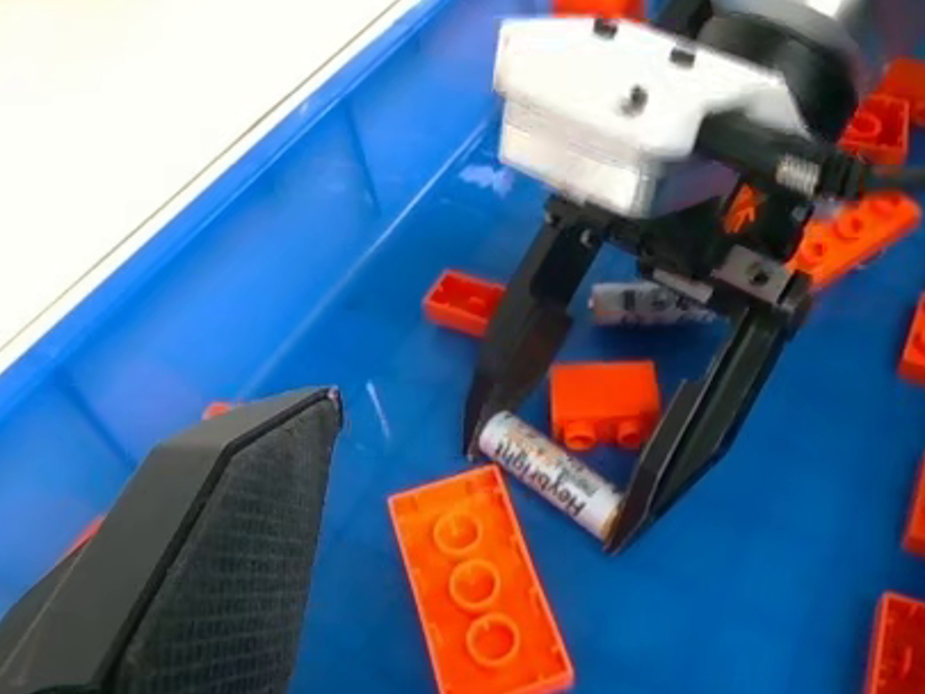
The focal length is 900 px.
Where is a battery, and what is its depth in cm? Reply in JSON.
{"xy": [512, 444], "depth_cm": 23.9}
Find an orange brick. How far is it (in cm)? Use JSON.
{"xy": [499, 654], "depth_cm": 20.3}
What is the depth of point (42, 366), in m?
0.20
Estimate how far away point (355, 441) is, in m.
0.25
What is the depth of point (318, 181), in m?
0.27
